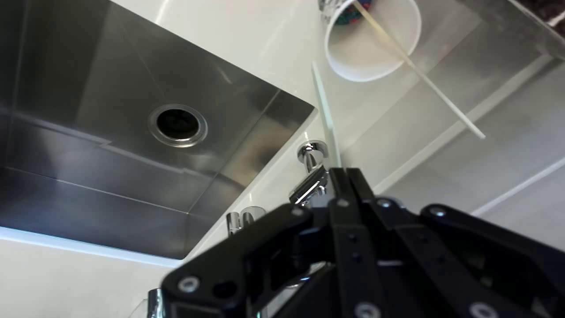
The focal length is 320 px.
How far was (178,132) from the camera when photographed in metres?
0.71

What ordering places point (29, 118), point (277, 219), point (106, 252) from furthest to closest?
point (106, 252) → point (29, 118) → point (277, 219)

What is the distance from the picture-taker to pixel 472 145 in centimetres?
39.6

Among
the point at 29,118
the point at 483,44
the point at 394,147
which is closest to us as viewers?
the point at 483,44

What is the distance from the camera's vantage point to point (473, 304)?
70 mm

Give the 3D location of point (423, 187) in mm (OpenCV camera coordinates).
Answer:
(189, 37, 443)

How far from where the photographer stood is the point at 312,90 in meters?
0.46

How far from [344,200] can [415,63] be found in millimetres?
387

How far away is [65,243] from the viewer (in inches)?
27.28

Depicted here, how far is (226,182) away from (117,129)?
0.28 meters

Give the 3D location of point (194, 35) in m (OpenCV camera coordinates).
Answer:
(-0.108, -0.149, 0.387)

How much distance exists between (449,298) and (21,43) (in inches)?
26.99

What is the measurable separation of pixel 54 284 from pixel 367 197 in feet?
2.99

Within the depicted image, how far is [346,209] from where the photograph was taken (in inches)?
4.83

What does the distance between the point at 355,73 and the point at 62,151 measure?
67.7cm

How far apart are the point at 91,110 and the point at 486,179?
0.68 meters

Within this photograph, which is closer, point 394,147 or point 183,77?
point 394,147

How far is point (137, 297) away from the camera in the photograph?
0.87m

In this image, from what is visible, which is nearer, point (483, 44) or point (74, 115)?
point (483, 44)

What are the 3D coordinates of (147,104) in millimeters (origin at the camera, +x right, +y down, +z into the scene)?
(-272, -112, 645)

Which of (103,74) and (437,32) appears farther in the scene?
(103,74)

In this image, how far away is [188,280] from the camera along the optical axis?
86 mm

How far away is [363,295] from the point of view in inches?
2.86
